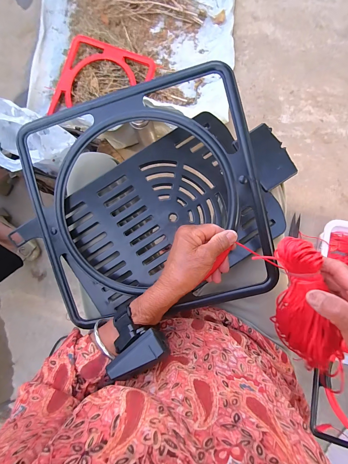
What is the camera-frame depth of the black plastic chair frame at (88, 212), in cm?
33.2
